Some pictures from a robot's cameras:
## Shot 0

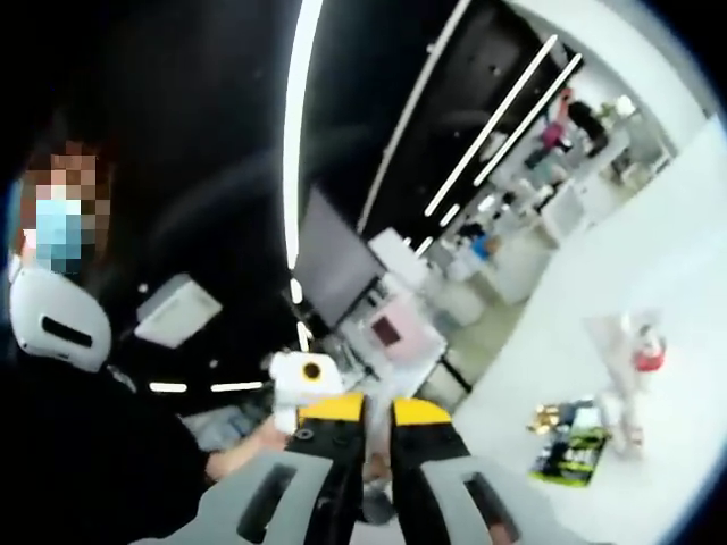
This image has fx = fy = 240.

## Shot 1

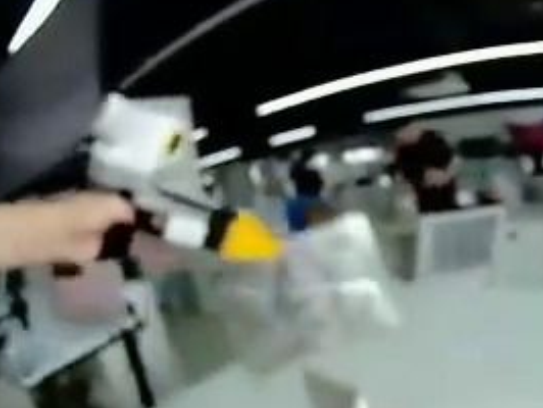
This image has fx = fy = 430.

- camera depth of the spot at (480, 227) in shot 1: 1.8 meters
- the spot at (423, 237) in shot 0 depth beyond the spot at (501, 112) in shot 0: 2.2 meters
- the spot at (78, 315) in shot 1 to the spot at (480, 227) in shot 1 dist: 1.6 meters
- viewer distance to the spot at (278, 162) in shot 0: 2.0 meters
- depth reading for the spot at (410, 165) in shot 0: 3.6 meters
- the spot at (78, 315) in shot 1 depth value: 0.9 meters
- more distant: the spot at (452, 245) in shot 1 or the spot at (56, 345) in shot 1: the spot at (452, 245) in shot 1
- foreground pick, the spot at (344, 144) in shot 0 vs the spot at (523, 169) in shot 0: the spot at (344, 144) in shot 0
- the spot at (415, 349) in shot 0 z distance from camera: 0.8 meters
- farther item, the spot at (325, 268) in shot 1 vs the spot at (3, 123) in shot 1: the spot at (3, 123) in shot 1
